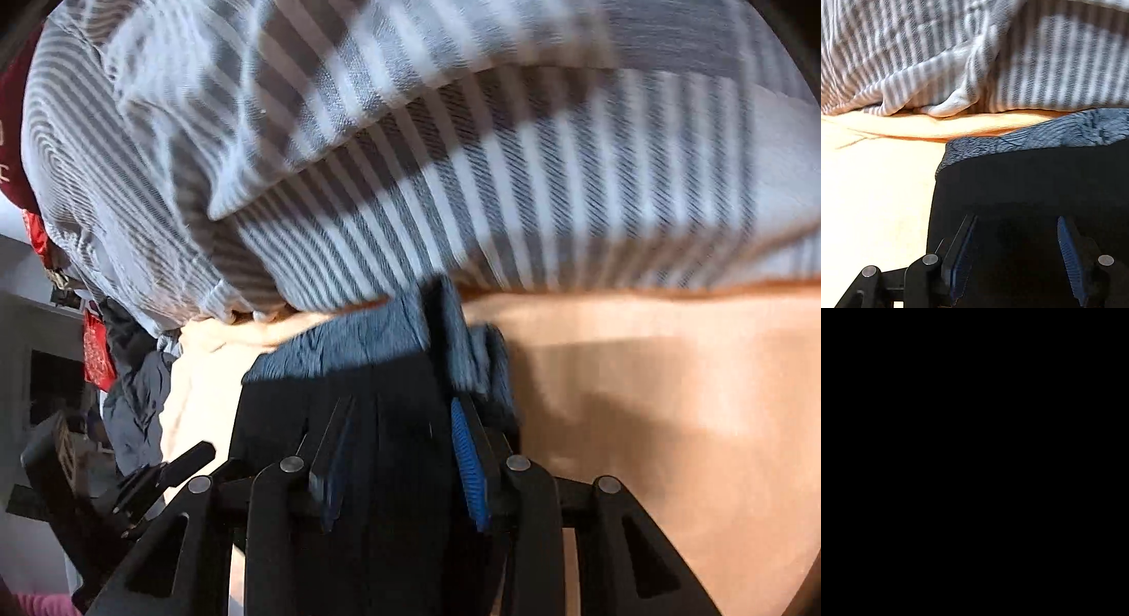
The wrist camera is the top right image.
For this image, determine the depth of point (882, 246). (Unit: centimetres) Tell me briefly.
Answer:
Point (882, 246) sits 22.5 centimetres from the camera.
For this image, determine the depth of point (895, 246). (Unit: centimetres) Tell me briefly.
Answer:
Point (895, 246) sits 22.4 centimetres from the camera.
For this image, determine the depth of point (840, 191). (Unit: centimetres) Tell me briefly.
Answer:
Point (840, 191) sits 27.1 centimetres from the camera.
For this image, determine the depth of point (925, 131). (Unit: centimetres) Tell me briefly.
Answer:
Point (925, 131) sits 26.5 centimetres from the camera.
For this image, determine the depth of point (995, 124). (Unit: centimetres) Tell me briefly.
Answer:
Point (995, 124) sits 23.8 centimetres from the camera.
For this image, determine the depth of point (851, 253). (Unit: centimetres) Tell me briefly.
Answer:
Point (851, 253) sits 22.5 centimetres from the camera.
